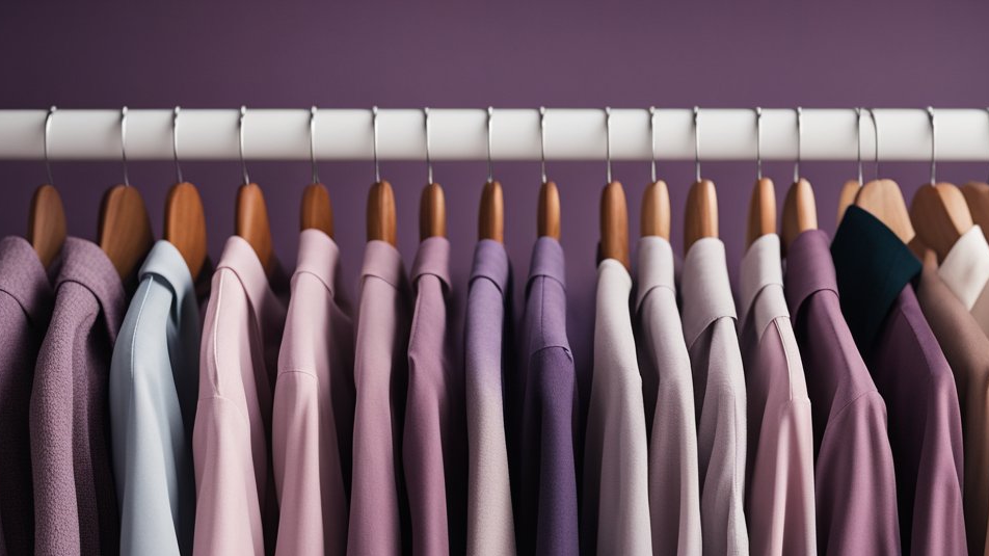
[request] What's the camera depth reading for the garment collar located at [870, 270]? Roughly is fine.
[reply] 1.4 m.
[request] distance from camera to the white metal rod? Roughly is fine.
[reply] 1.5 m.
[request] whats closer to the camera pixel [656, 89] or the light wood hanger located at [124, 221]
[reply] The light wood hanger located at [124, 221].
[request] Using depth, how far is the light wood hanger located at [124, 221] from the garment collar located at [870, 270]? Roughly is fine.
[reply] 0.7 m.
[request] Calculate the distance from the metal hanger hook located at [47, 143] to the white metal rod located at [516, 138]. Roughly is fine.
[reply] 0.4 m.
